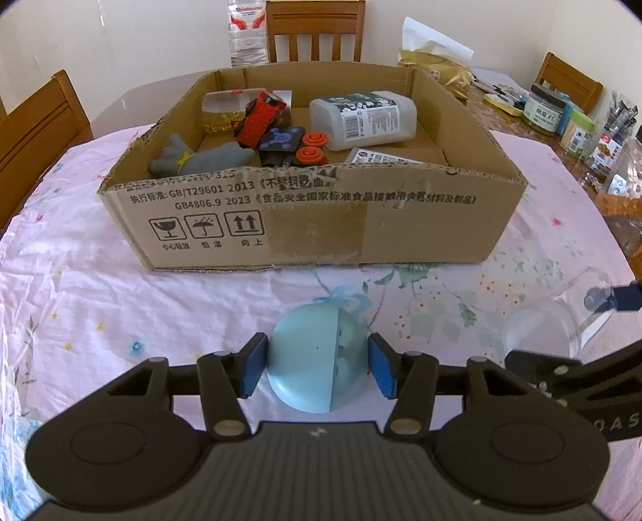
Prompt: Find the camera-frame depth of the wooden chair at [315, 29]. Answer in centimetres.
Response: 87.2 centimetres

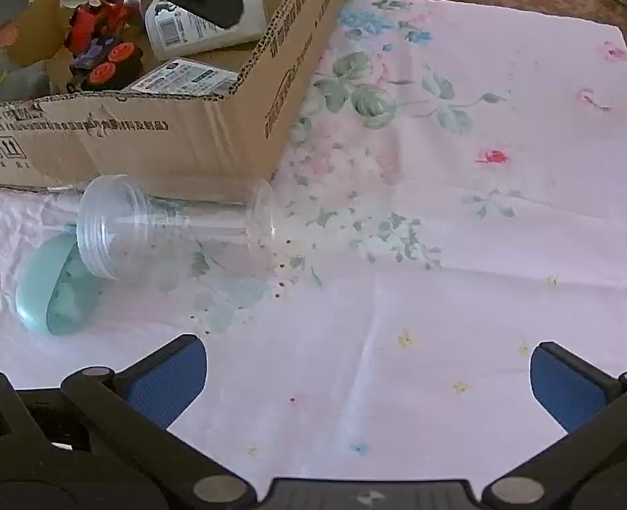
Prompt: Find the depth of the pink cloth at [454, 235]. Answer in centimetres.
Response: 25.3 centimetres

